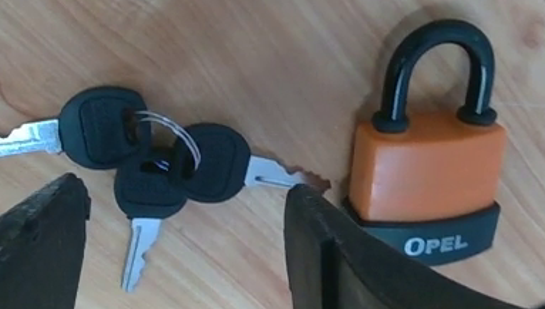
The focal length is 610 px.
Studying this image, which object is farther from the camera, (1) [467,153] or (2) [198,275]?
(2) [198,275]

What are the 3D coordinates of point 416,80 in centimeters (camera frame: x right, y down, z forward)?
(4.2, -2.2, 18.4)

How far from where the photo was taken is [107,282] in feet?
0.637

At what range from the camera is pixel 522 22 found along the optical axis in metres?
0.183

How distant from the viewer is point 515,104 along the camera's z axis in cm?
19.9

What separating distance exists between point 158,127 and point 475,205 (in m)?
0.096

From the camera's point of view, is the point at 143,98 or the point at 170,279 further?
the point at 170,279

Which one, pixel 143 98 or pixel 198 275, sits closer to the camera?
pixel 143 98

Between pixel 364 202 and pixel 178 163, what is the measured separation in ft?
0.183

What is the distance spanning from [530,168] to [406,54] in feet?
0.251

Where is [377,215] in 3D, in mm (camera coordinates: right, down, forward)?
(30, 17, 182)

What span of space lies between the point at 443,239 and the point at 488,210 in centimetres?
1.7

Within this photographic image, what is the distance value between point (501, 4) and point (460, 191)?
2.14 inches

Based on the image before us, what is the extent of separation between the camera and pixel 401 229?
0.600ft

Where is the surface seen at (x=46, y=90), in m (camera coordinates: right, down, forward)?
(-0.059, -0.017, 0.154)

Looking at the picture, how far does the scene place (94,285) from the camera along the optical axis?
19.3cm

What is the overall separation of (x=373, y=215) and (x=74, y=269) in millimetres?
88

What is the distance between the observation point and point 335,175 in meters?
0.195

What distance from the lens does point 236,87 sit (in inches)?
6.66

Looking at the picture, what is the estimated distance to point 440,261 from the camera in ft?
0.624

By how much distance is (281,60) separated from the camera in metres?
0.168
